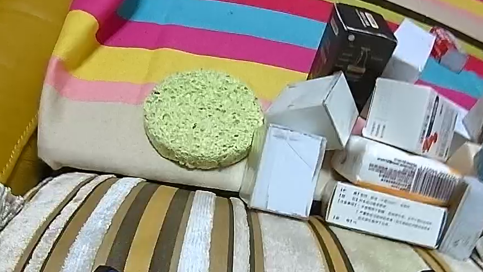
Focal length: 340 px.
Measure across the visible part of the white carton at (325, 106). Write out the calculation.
Physical span ~ 5.2 cm
Edges: (284, 88), (356, 120)
Apparent span = sqrt((356 - 284)**2 + (120 - 88)**2) = 79 px
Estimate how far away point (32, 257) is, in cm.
10.7
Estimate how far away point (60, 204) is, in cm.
14.0
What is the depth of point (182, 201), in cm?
16.0
